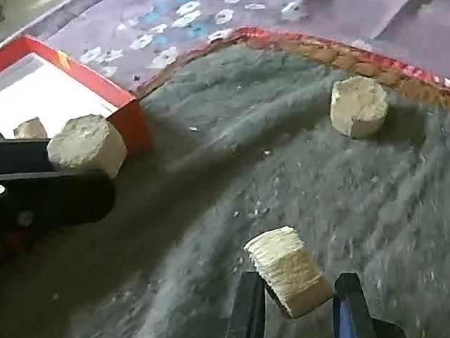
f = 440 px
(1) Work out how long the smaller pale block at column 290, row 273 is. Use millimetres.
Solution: 25 millimeters
